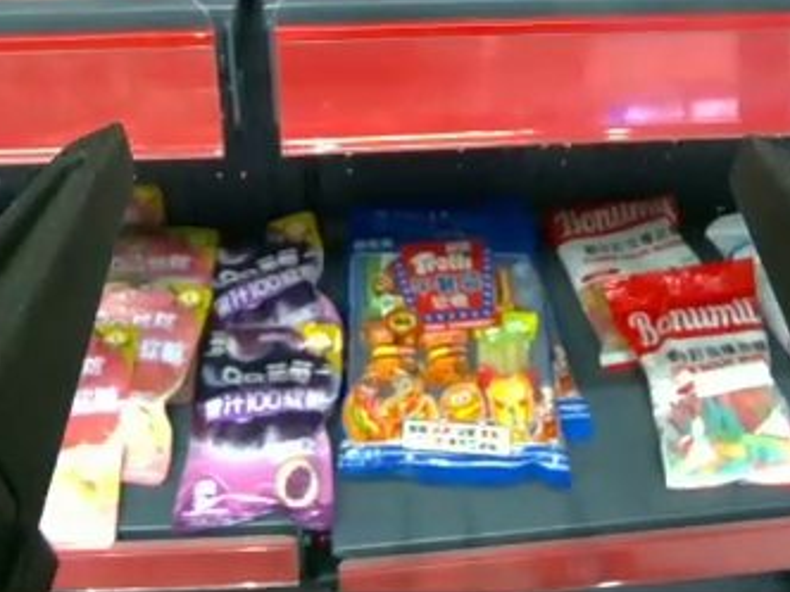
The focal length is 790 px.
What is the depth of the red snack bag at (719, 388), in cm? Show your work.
Actual size ≈ 14.5 cm
Edge pixels: (682, 270), (749, 480)
Size in the image = √((749 - 682)² + (480 - 270)²) = 220 px
Distance from the camera = focal length × actual size / size in the image = 790 × 14.5 / 220 = 52.1 cm
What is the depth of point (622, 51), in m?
0.22
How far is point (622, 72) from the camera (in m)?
0.22
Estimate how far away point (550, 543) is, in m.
0.47
